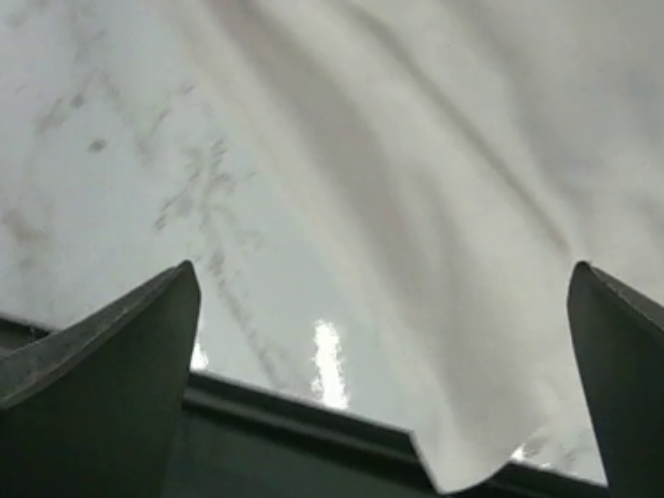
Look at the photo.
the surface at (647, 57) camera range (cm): 22.0
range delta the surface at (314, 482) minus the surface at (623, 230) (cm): 16.2
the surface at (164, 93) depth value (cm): 34.1
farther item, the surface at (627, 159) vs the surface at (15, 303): surface at (15, 303)
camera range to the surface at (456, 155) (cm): 27.4
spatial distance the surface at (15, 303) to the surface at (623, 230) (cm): 41.5
